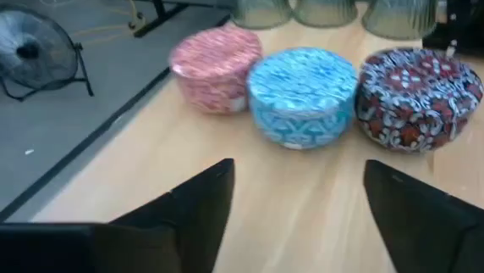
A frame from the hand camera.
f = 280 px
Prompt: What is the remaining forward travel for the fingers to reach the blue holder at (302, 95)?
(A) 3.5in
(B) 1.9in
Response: B

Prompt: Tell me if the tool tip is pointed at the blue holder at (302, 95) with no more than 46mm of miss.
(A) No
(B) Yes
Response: B

